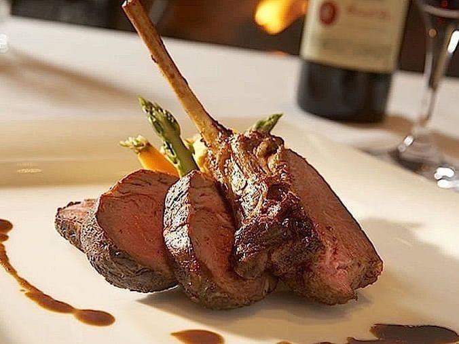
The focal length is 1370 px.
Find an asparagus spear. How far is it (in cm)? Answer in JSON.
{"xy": [169, 136], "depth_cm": 70.2}
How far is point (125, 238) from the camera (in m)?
0.596
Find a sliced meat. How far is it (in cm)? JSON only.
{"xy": [335, 239], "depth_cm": 61.1}
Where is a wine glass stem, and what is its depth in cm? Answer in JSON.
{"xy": [432, 80], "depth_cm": 89.1}
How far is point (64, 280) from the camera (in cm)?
61.4
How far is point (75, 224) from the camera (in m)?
0.639
